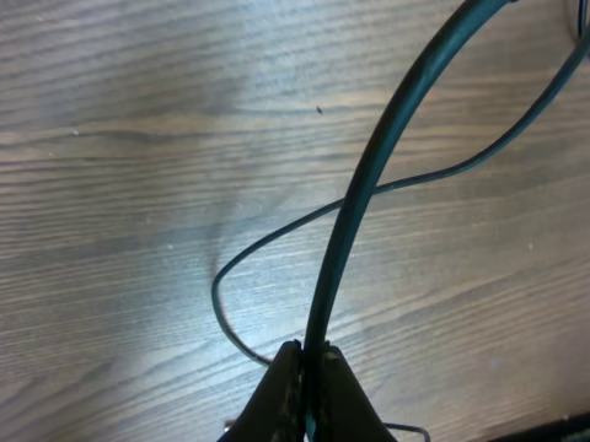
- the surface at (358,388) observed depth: 70 mm
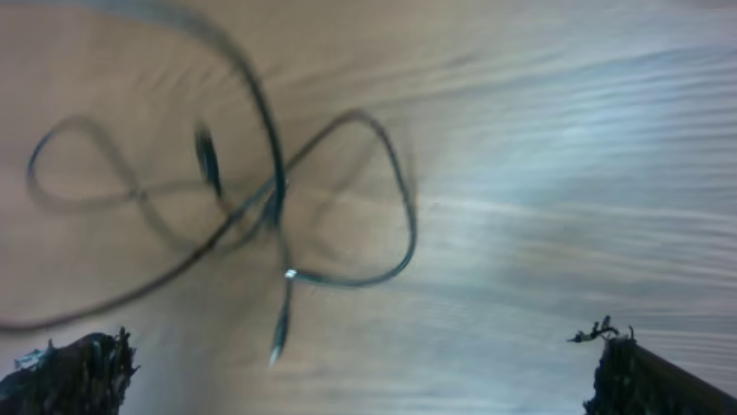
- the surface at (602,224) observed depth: 374 mm
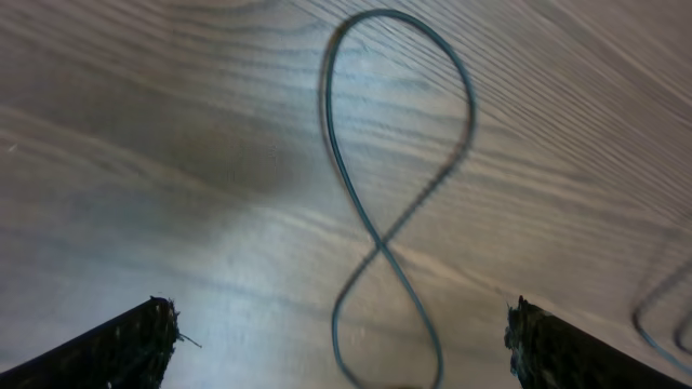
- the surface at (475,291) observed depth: 321 mm
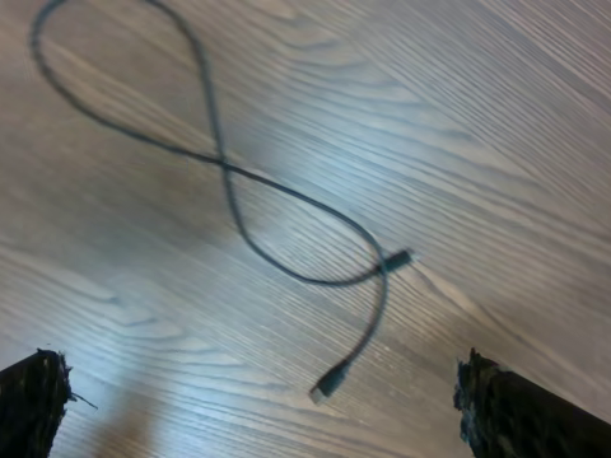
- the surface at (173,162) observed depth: 338 mm
